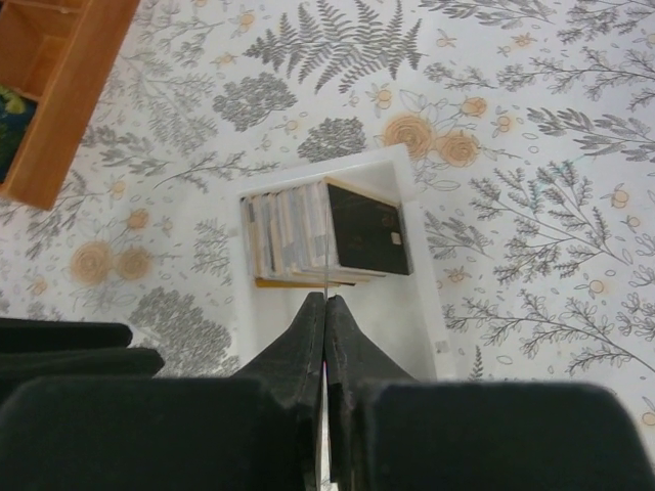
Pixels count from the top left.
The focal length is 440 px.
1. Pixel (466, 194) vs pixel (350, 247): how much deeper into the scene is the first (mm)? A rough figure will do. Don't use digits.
sixty-six millimetres
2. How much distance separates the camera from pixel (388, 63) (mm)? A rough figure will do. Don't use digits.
three hundred seventy-three millimetres
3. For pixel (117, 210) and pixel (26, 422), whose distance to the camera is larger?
pixel (117, 210)
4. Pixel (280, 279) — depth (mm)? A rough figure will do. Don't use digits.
two hundred seventy-nine millimetres
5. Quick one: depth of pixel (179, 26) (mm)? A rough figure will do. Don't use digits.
four hundred twenty-two millimetres
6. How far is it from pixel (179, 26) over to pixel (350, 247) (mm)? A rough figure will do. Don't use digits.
three hundred two millimetres
